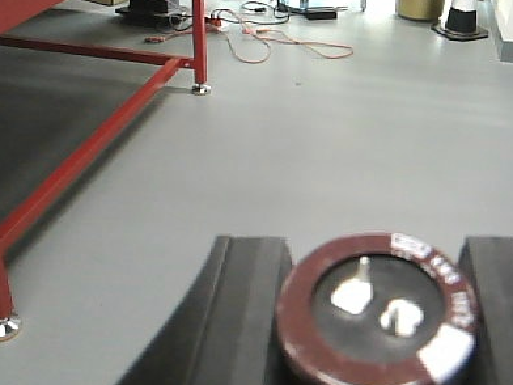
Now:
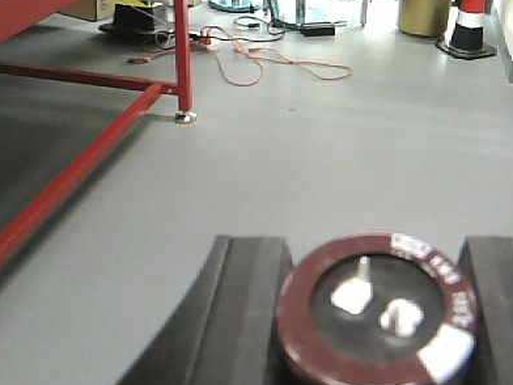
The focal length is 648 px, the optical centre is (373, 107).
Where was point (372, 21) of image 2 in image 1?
[371, 7]
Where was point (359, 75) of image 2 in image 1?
[360, 54]
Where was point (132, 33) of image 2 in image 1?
[148, 15]
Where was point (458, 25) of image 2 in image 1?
[453, 9]
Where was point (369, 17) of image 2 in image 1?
[369, 3]
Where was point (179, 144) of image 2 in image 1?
[196, 114]
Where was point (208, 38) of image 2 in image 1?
[219, 20]
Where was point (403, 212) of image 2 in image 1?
[402, 178]
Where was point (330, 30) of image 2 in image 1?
[332, 14]
